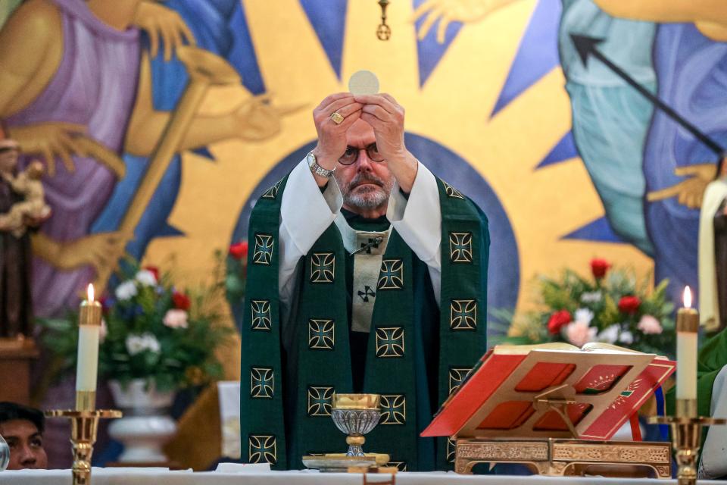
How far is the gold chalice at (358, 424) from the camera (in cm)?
558.6
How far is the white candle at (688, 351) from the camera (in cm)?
429.4
